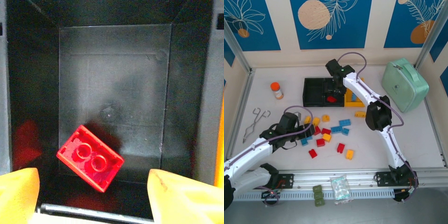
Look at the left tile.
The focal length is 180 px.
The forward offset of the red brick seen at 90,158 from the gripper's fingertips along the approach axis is 5 cm.
